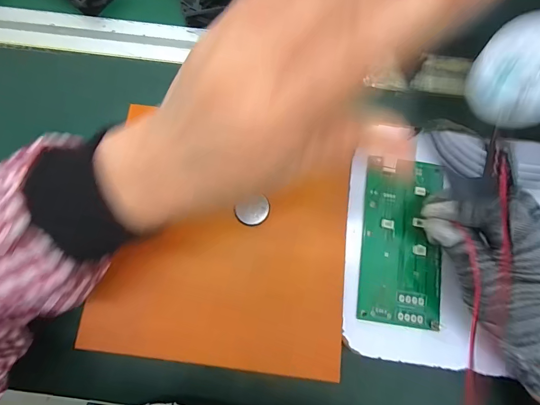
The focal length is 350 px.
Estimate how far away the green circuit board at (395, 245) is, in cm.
28.8
